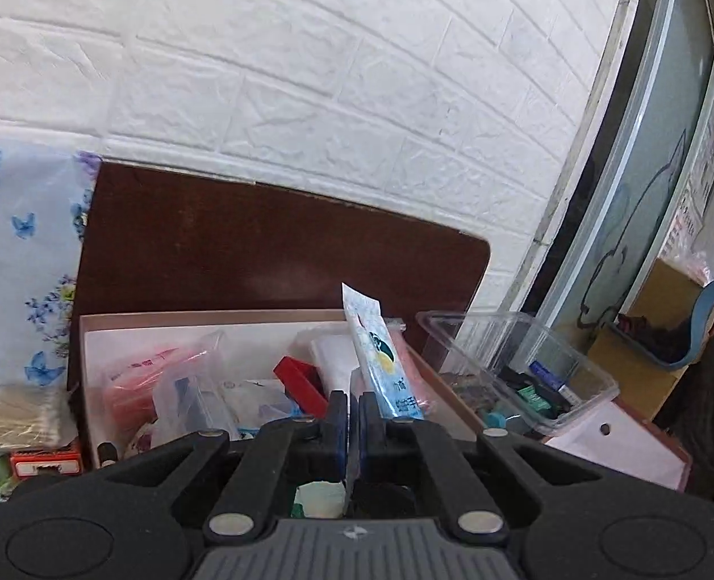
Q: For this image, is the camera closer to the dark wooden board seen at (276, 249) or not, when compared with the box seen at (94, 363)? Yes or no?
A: no
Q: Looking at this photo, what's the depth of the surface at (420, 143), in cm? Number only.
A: 45.5
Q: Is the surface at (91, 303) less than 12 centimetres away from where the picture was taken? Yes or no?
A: no
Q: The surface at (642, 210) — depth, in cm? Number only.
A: 102.6
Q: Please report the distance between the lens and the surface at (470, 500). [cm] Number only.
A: 6.4
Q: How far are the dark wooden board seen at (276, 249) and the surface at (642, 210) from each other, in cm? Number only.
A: 114.6
